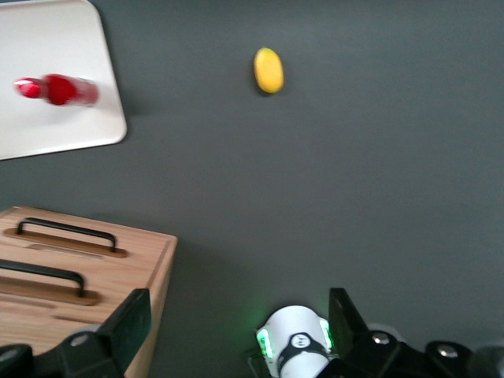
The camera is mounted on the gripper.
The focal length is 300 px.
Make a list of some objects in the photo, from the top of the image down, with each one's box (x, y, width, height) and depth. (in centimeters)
- white tray: [0, 0, 126, 160], 55.5 cm
- yellow mango: [254, 47, 30, 47], 57.5 cm
- red bottle: [14, 74, 84, 32], 45.5 cm
- wooden drawer box: [0, 207, 177, 171], 50.7 cm

